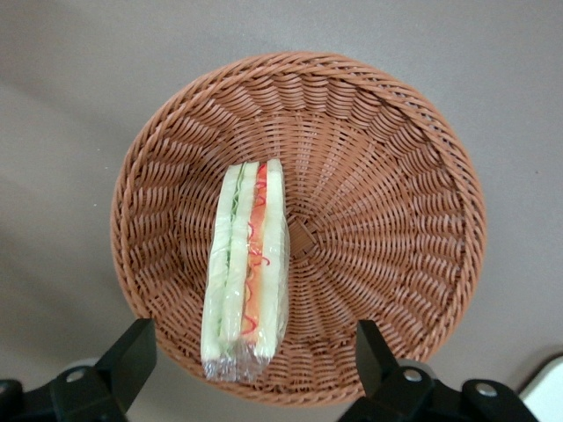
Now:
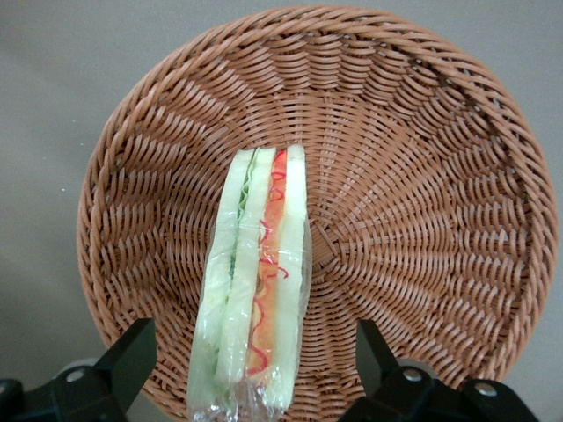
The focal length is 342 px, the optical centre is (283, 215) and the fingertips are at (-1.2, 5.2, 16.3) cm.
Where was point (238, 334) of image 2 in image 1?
[233, 307]
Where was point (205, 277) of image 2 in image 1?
[209, 268]
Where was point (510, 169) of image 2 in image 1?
[445, 168]
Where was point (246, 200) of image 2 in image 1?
[237, 207]
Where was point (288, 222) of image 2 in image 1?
[269, 222]
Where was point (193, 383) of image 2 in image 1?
[204, 343]
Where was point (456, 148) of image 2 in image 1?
[405, 150]
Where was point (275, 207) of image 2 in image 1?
[259, 211]
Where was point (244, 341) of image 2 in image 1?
[237, 312]
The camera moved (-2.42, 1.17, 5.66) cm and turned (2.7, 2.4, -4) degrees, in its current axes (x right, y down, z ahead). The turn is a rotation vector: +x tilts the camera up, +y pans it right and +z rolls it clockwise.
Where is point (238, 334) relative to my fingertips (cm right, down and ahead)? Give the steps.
Match in image 1: (233, 307)
Lens distortion: small
Without the rotation = (233, 307) rotated by (-2.7, -2.4, 4) degrees = (210, 321)
Parallax in x = 210 - 238 = -28 px
Pixels from centre = 210 - 283 = -73 px
Depth = (focal length × move right - pixels from centre × move ahead) / parallax = (342 × (-2.42) - (-73) × 5.66) / (-28) = (-827.64 - (-413.18)) / (-28) = -414.46 / (-28) = 14.8 cm
Right of the camera = (x - centre x) × depth / focal length = (238 - 283) × 14.8 / 342 = -1.9 cm
Down from the camera = (y - centre y) × depth / focal length = (334 - 215) × 14.8 / 342 = 5.1 cm
Offset = (right, down, depth) - fingertips = (-1.9, 5.1, 14.8) - (-1.2, 5.2, 16.3) = (-0.7, -0.1, -1.5) cm
Between the fingers? yes
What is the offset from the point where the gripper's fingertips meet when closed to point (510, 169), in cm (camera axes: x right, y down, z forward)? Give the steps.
Match in image 1: (445, 168)
Lens distortion: small
Without the rotation = (445, 168) rotated by (-2.7, -2.4, 4) degrees = (429, 196)
Parallax in x = 429 - 510 = -81 px
Pixels from centre = 429 - 283 = 146 px
Depth = (focal length × move right - pixels from centre × move ahead) / parallax = (342 × (-2.42) - 146 × 5.66) / (-81) = (-827.64 - 826.36) / (-81) = -1654 / (-81) = 20.4 cm
Right of the camera = (x - centre x) × depth / focal length = (510 - 283) × 20.4 / 342 = 13.5 cm
Down from the camera = (y - centre y) × depth / focal length = (169 - 215) × 20.4 / 342 = -2.7 cm
Offset = (right, down, depth) - fingertips = (13.5, -2.7, 20.4) - (-1.2, 5.2, 16.3) = (14.7, -7.9, 4.1) cm
Between the fingers? no
